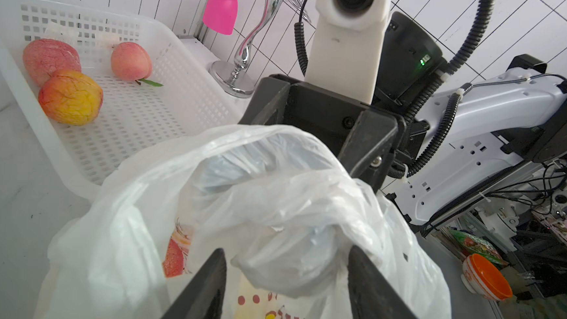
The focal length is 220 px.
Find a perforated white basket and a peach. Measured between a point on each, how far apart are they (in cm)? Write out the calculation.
Perforated white basket: pixel (145, 115), depth ≈ 41.9 cm
Peach: pixel (71, 95), depth ≈ 29.7 cm
Difference across the image ≈ 3.2 cm
Depth difference = 41.9 - 29.7 = 12.2 cm
Distance = sqrt(difference across the image^2 + depth difference^2) = sqrt(3.2^2 + 12.2^2) = 12.6 cm
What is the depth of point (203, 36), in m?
0.794
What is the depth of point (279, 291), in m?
0.085
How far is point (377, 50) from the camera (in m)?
0.129
